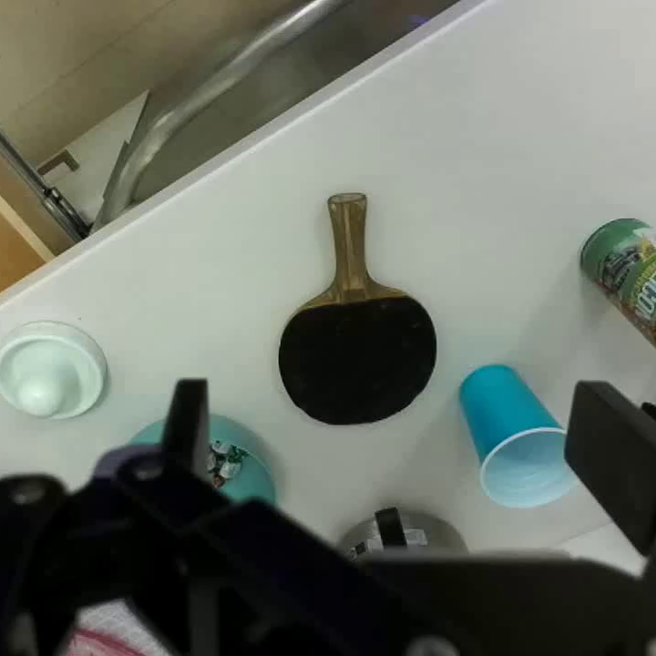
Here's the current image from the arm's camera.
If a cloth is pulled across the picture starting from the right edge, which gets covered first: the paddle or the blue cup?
the blue cup
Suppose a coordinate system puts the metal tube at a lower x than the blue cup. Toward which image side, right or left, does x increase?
right
